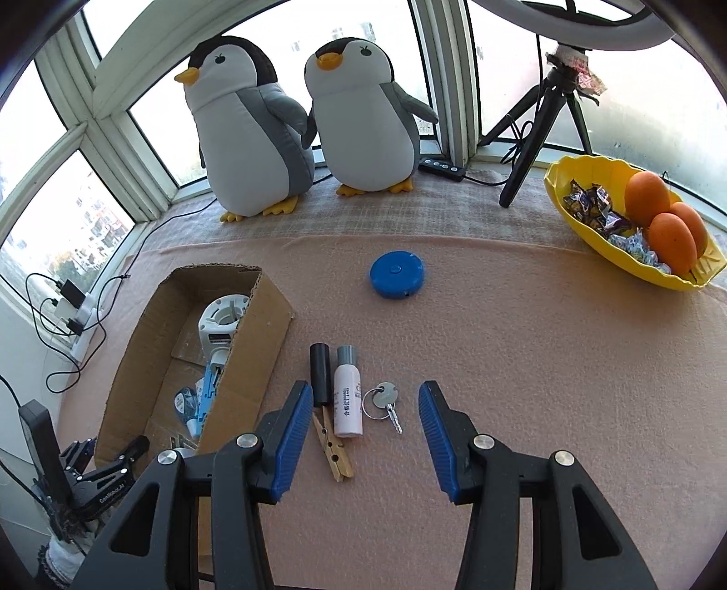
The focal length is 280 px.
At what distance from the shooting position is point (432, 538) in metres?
0.143

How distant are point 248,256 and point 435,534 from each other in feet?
1.182

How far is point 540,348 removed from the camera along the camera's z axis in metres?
0.194

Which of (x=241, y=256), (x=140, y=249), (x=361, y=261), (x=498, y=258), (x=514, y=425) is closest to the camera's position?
(x=514, y=425)

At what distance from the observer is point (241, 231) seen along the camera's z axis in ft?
1.257

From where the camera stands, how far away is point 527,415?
171 mm

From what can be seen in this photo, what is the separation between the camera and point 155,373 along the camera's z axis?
10.15 inches

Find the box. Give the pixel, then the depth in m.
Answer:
[255, 363], 0.211 m

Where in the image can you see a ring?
[385,400]

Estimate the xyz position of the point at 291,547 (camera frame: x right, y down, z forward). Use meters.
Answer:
(-0.057, 0.178, 0.155)

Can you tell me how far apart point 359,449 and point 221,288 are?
0.710ft

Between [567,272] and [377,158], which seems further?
[377,158]

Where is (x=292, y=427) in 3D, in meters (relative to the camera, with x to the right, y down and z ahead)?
(-0.024, 0.037, 0.086)

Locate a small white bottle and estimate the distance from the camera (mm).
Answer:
(346, 400), 194 mm

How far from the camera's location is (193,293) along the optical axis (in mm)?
305

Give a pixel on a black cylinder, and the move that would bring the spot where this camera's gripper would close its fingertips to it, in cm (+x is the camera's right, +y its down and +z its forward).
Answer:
(321, 375), offset (-3.5, 1.0, 8.5)

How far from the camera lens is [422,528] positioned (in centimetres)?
14.8

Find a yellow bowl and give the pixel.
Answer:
(615,255)

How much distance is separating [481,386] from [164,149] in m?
0.767

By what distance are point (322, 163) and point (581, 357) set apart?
448mm

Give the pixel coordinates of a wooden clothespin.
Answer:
(333, 449)

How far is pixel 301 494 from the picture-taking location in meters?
0.179

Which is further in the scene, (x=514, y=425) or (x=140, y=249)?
(x=140, y=249)
